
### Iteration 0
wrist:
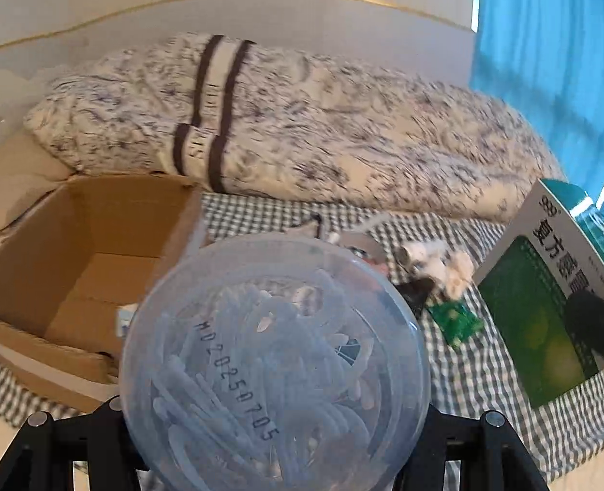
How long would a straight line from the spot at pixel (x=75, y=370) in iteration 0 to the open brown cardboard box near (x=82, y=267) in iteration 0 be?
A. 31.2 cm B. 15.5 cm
A. 31.2 cm
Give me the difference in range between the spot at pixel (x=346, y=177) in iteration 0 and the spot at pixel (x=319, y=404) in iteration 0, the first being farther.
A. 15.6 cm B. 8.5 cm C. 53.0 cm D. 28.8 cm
C. 53.0 cm

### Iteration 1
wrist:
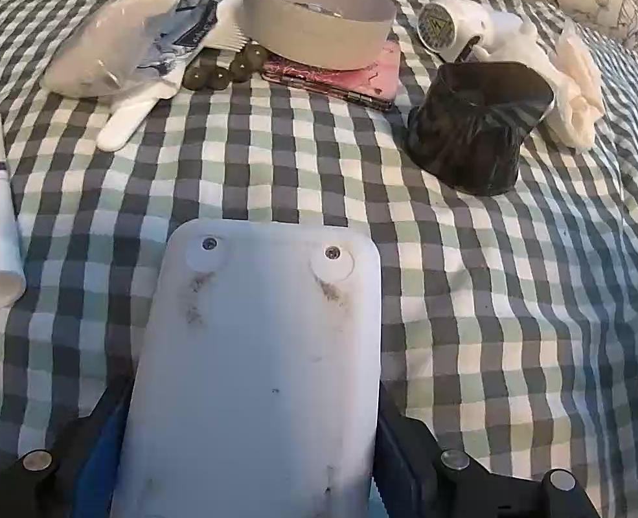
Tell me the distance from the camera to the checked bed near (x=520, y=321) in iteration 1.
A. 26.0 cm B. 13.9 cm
B. 13.9 cm

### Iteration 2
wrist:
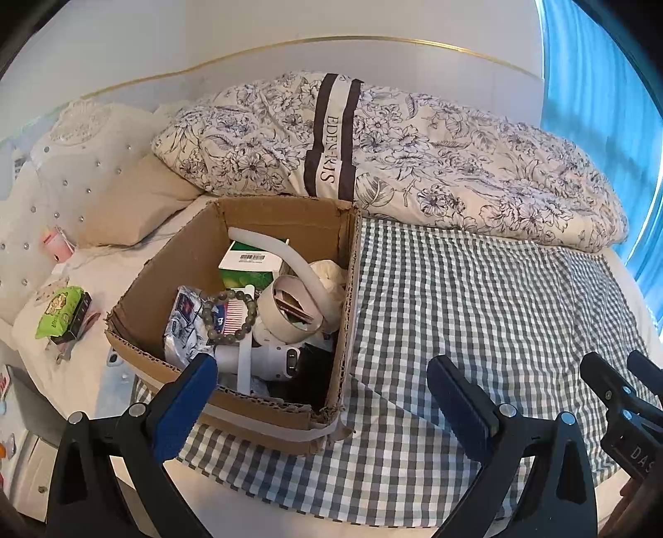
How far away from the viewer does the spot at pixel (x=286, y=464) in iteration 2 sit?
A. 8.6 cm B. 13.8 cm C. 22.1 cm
C. 22.1 cm
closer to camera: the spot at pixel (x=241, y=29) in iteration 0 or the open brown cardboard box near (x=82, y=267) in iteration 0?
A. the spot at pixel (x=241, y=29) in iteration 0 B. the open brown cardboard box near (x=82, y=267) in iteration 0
B. the open brown cardboard box near (x=82, y=267) in iteration 0
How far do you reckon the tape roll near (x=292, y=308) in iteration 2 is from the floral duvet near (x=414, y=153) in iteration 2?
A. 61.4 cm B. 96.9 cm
A. 61.4 cm
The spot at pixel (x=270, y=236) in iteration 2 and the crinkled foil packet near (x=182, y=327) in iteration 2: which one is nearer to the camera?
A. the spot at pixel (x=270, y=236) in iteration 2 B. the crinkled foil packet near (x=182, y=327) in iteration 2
B. the crinkled foil packet near (x=182, y=327) in iteration 2
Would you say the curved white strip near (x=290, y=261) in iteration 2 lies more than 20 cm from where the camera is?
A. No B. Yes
B. Yes
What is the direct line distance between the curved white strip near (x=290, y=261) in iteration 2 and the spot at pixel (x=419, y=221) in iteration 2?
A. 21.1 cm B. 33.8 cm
B. 33.8 cm
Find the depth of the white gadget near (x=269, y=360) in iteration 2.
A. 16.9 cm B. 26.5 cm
B. 26.5 cm
